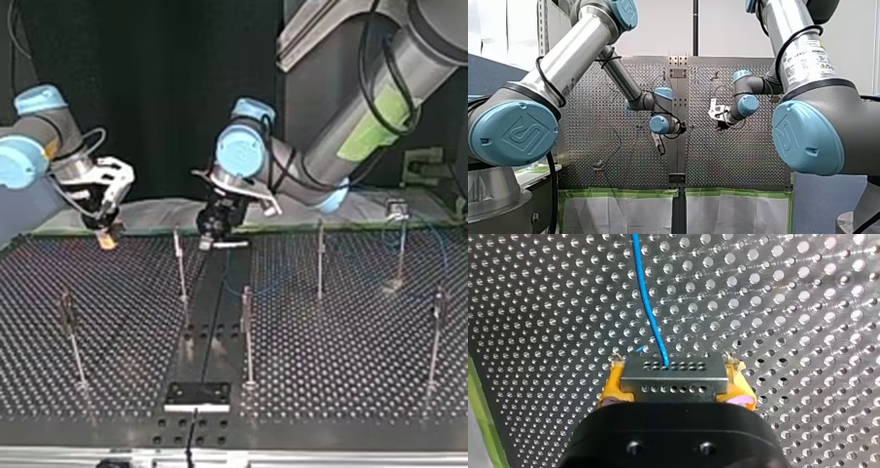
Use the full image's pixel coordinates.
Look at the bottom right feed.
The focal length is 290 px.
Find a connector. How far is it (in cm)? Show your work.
Location: (675, 370)
Opposite edges: (619, 382), (727, 376)
Size in the image = sqrt((727 - 619)^2 + (382 - 376)^2) = 108 px
True size: about 4.4 cm
Distance from the camera = focal length * true size / size in the image = 290 * 4.4 / 108 = 11.8 cm
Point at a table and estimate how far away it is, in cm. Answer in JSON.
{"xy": [783, 307], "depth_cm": 26.0}
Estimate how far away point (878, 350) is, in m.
0.246
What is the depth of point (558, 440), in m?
0.434
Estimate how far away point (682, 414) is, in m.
0.085
